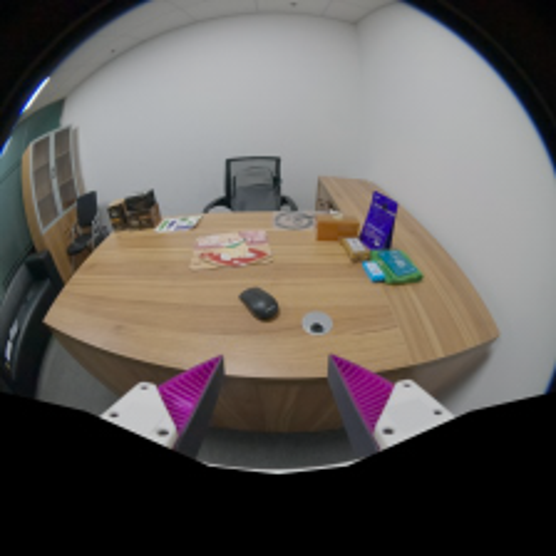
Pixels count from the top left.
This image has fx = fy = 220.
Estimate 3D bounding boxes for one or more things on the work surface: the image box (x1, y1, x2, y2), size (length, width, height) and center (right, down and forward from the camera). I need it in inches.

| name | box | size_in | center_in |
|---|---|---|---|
| black computer mouse | [238, 288, 278, 320] | [3.9, 2.2, 1.2] | [-1.8, 2.4, 19.7] |

